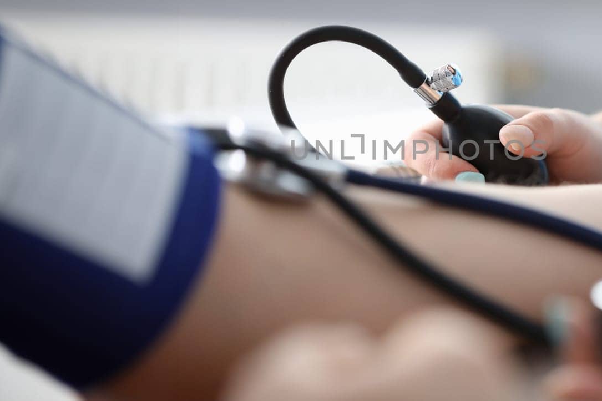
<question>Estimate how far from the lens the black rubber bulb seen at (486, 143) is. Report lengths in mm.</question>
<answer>Roughly 743 mm from the viewpoint.</answer>
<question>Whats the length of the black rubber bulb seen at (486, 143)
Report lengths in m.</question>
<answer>Roughly 0.086 m at its longest.</answer>
